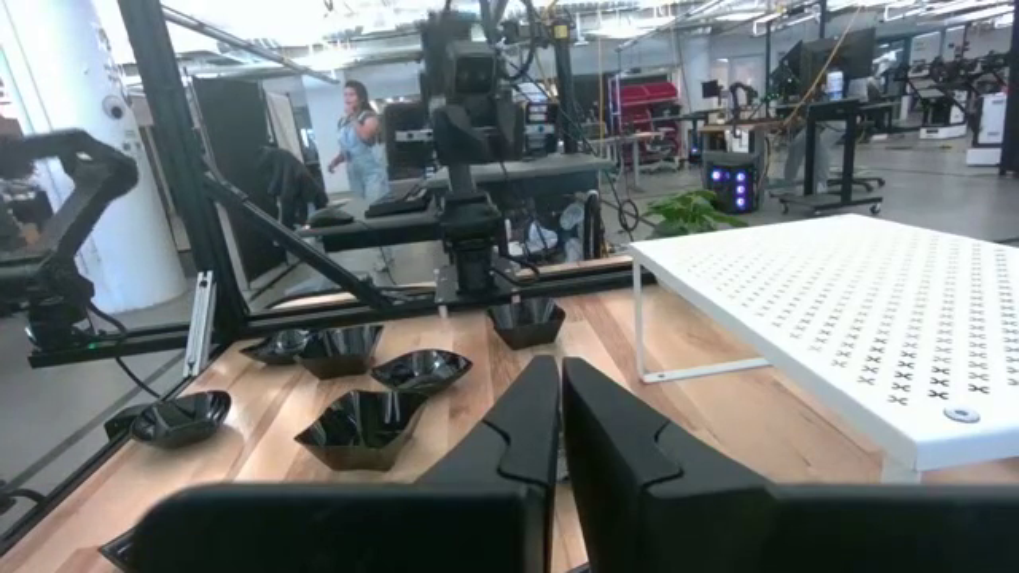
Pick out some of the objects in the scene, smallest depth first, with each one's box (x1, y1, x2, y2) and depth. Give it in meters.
1. white perforated metal shelf: [631, 215, 1019, 471], 0.240 m
2. black plastic bowl: [295, 390, 427, 471], 0.458 m
3. black plastic bowl: [131, 390, 232, 449], 0.475 m
4. black plastic bowl: [371, 350, 473, 396], 0.523 m
5. black plastic bowl: [298, 325, 384, 379], 0.596 m
6. black plastic bowl: [240, 329, 310, 366], 0.625 m
7. black plastic bowl: [487, 298, 567, 350], 0.635 m
8. green potted plant: [650, 191, 748, 239], 0.714 m
9. black monitor: [798, 27, 876, 96], 3.880 m
10. black monitor: [779, 40, 804, 76], 3.950 m

